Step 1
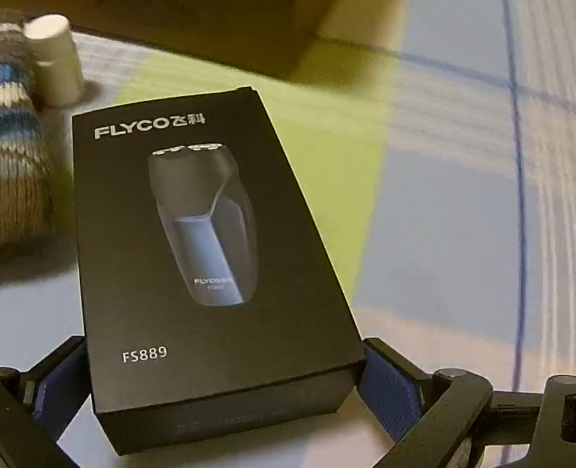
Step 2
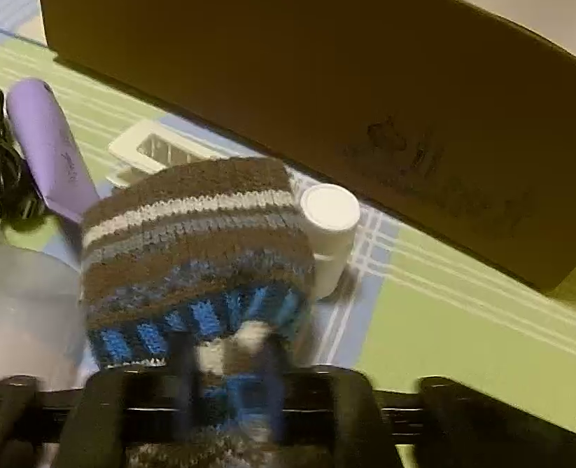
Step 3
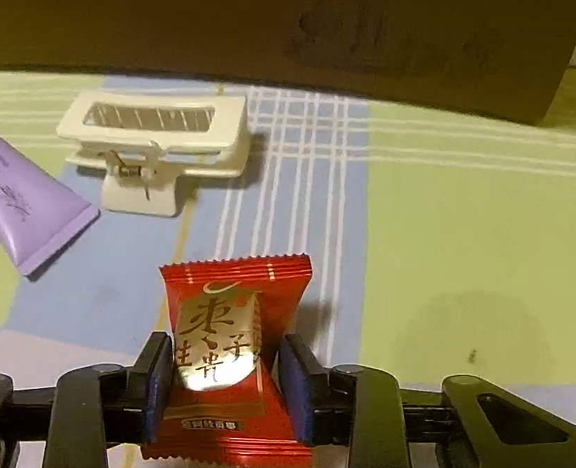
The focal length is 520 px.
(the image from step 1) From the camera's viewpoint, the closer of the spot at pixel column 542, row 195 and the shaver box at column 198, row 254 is the shaver box at column 198, row 254.
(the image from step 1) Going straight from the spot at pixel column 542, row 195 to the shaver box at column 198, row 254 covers 19.7 cm.
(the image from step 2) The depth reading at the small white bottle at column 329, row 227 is 19.5 cm.
